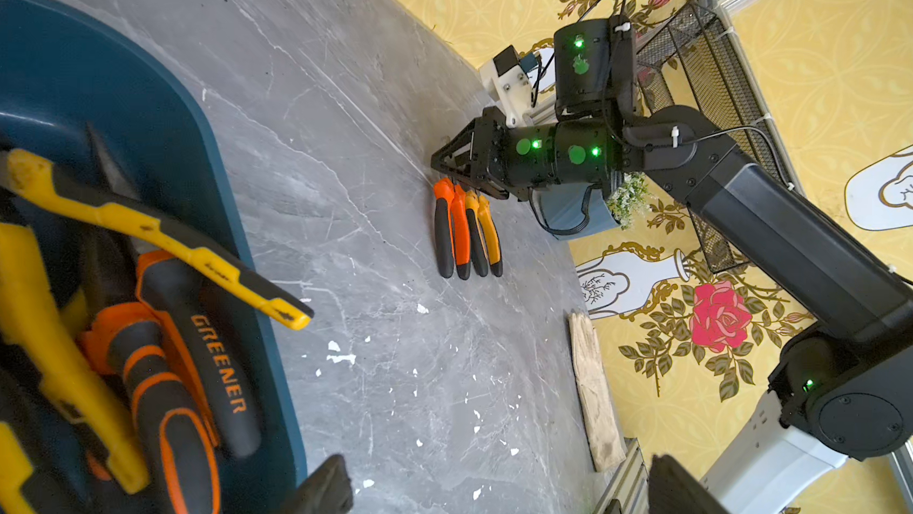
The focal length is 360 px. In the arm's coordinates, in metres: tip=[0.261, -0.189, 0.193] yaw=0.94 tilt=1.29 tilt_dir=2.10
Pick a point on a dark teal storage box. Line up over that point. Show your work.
Dark teal storage box: pixel (113, 95)
Spot straight below the gripper: (222, 502)
Offset right in the image ≈ -0.114 m
Offset up in the image ≈ 0.149 m
Image right, in the arm's axes = (cos(yaw), sin(yaw)) = (cos(0.94), sin(0.94)) = (0.590, 0.808)
Image up, in the arm's axes = (-sin(yaw), cos(yaw)) = (-0.808, 0.590)
Move = offset right × image right + offset up × image up = -0.114 × (0.590, 0.808) + 0.149 × (-0.808, 0.590) = (-0.188, -0.004) m
Goal = tip + move = (0.261, -0.189) + (-0.188, -0.004) = (0.073, -0.193) m
Length of the move = √((-0.188)² + (-0.004)²) = 0.188 m
Lined up to begin with (within 0.02 m)? 0.188 ≥ 0.02, so no
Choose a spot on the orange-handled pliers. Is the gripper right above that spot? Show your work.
Orange-handled pliers: pixel (452, 231)
Spot straight below the gripper: (222, 502)
Offset right in the image ≈ 0.143 m
Offset up in the image ≈ 0.258 m
Image right, in the arm's axes = (cos(yaw), sin(yaw)) = (cos(0.94), sin(0.94)) = (0.590, 0.808)
Image up, in the arm's axes = (-sin(yaw), cos(yaw)) = (-0.808, 0.590)
Move = offset right × image right + offset up × image up = 0.143 × (0.590, 0.808) + 0.258 × (-0.808, 0.590) = (-0.124, 0.268) m
Goal = tip + move = (0.261, -0.189) + (-0.124, 0.268) = (0.137, 0.079) m
Length of the move = √((-0.124)² + 0.268²) = 0.295 m
Lined up (within 0.02 m)? 0.295 ≥ 0.02, so no
